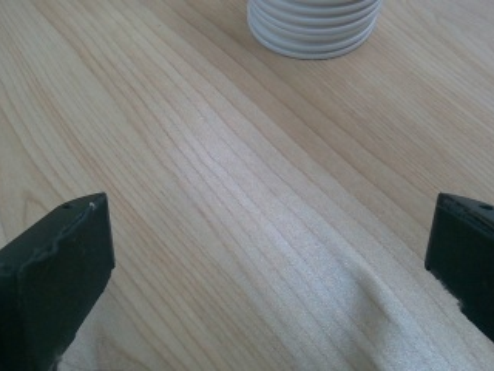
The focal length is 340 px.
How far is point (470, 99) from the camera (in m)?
0.163
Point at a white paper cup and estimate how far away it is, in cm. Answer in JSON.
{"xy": [307, 28], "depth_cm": 16.2}
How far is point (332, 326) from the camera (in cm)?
11.7
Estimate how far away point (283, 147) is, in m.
0.154
